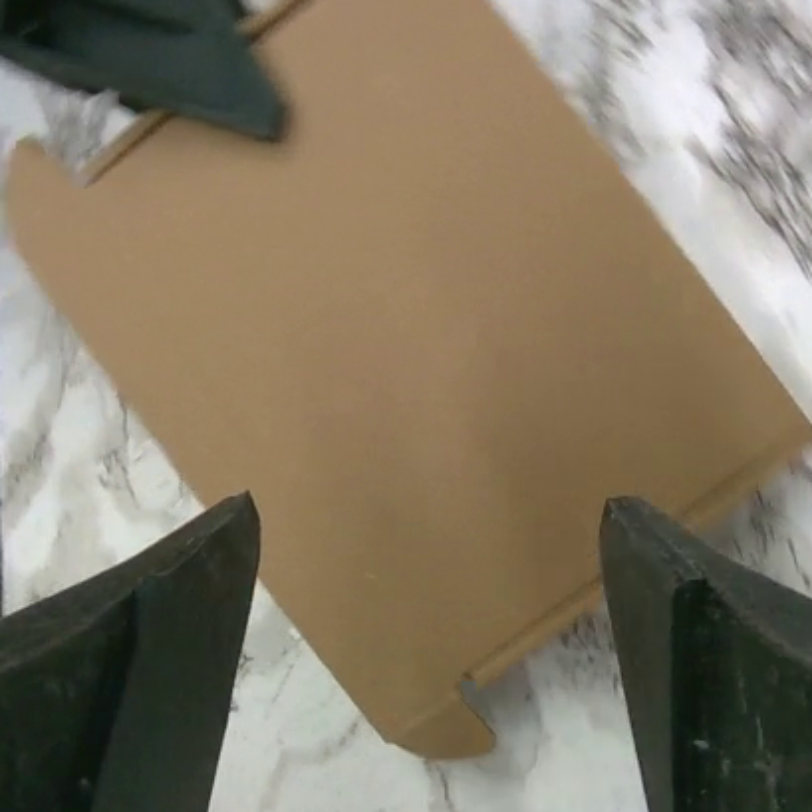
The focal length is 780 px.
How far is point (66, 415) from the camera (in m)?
0.380
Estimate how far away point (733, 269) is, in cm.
28.6
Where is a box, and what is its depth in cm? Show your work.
Position in the image: (413, 322)
Edges: (197, 491), (619, 173)
Size in pixels = √((619 - 197)² + (491 - 173)²) = 528 px
Physical size ≈ 15.8 cm
Depth = focal length × physical size / size in pixels = 780 × 15.8 / 528 = 23.3 cm
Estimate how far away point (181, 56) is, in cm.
22.4
